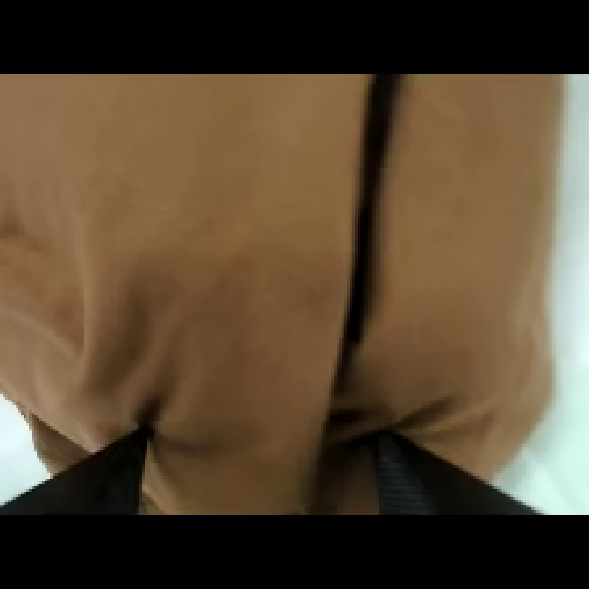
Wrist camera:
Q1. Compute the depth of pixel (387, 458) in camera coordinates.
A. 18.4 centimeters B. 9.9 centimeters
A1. A

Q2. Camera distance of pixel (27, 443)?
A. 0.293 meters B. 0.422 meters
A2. A

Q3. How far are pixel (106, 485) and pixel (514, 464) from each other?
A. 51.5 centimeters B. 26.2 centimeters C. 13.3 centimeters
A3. C

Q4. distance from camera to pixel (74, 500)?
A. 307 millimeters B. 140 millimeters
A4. B

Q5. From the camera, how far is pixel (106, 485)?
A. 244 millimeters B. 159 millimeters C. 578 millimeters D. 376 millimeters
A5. B

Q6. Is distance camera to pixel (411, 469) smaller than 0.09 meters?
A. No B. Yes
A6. A

